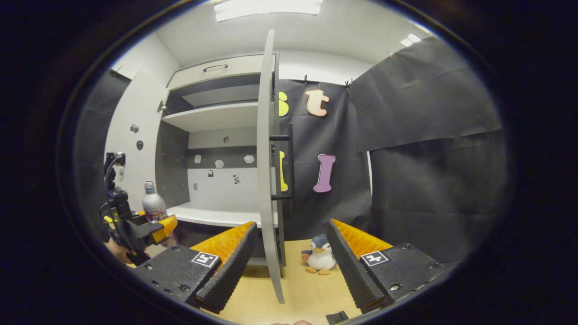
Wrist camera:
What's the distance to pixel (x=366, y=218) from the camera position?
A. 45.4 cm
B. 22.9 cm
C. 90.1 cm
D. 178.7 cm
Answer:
C
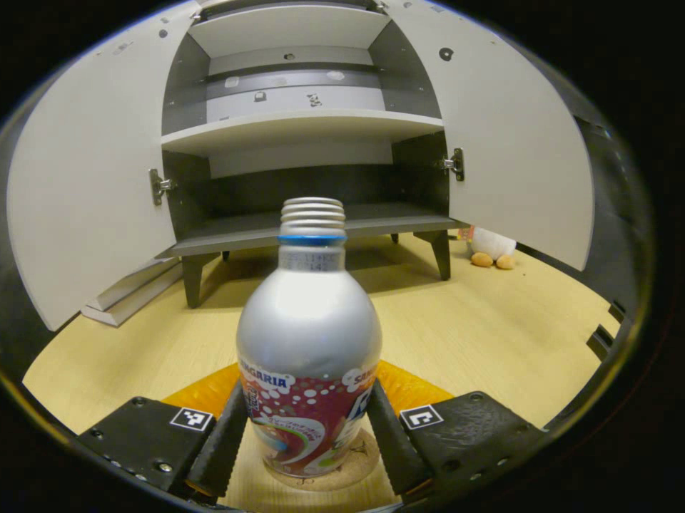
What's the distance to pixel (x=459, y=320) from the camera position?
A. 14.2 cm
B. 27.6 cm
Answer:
B
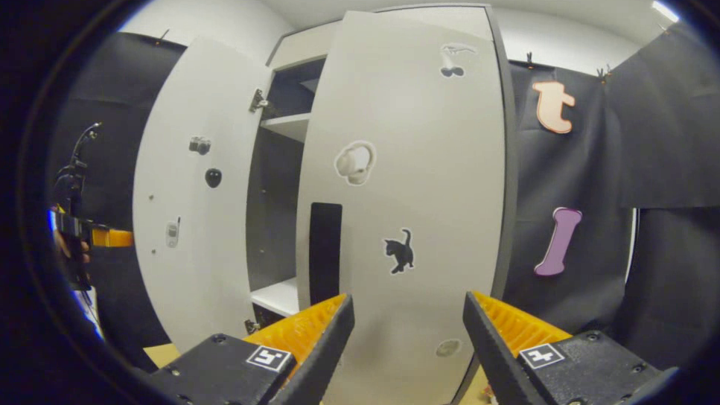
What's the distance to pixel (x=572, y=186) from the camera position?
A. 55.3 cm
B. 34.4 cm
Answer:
A
